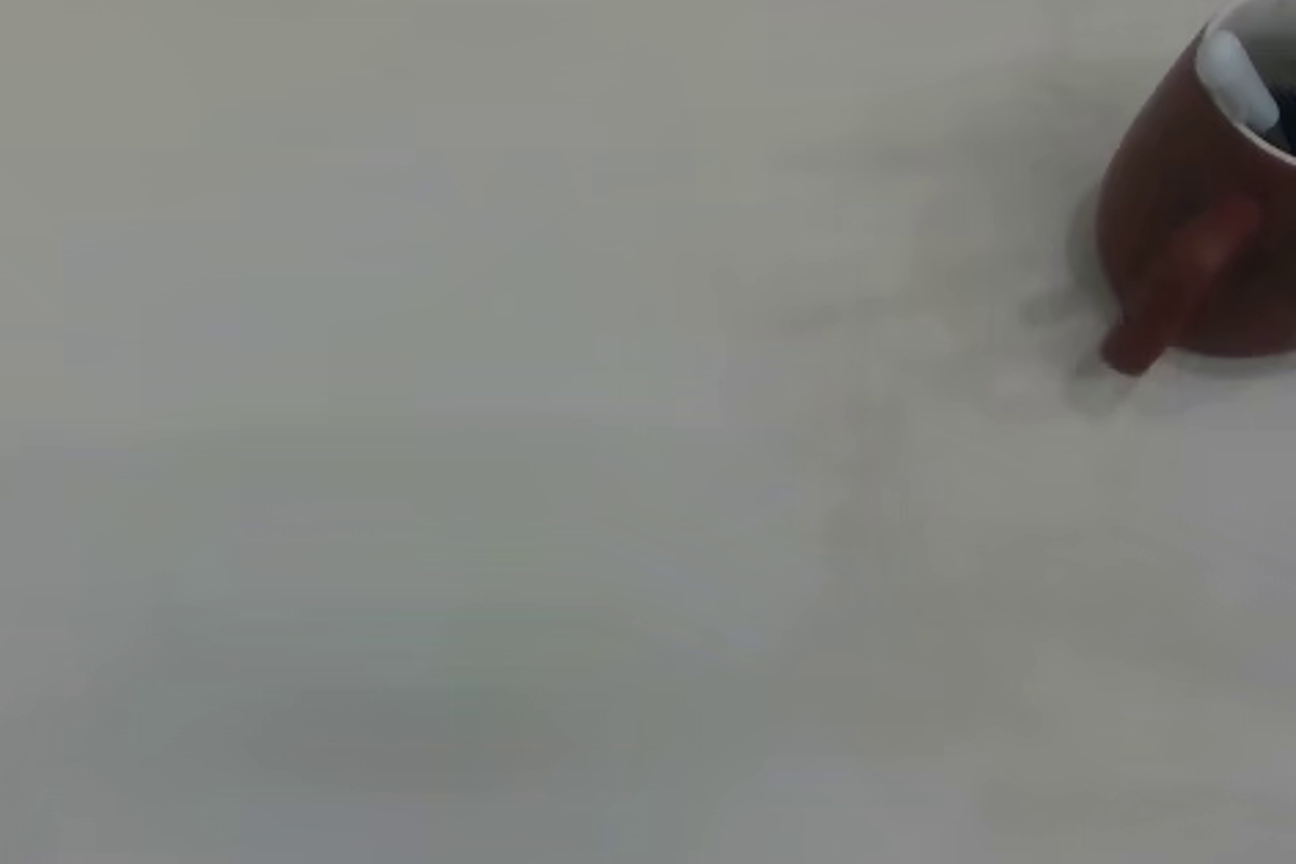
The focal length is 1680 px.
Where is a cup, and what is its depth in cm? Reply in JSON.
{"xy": [1198, 221], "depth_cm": 51.2}
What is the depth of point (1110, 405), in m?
0.56
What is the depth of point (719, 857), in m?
0.50
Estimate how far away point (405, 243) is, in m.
0.59
